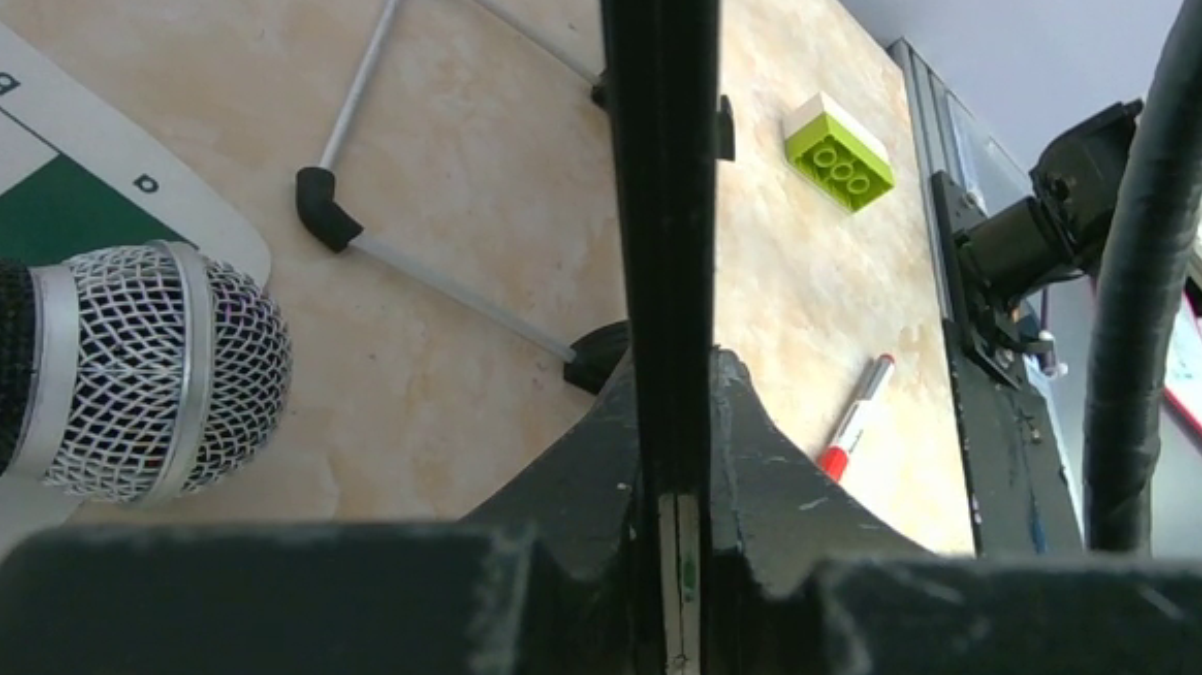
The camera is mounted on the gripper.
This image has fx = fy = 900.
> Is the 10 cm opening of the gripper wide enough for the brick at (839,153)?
yes
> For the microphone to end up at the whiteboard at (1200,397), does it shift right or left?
right
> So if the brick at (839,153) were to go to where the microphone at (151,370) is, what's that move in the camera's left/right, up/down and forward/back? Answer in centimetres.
18.6 cm left, 8.1 cm down and 37.8 cm back
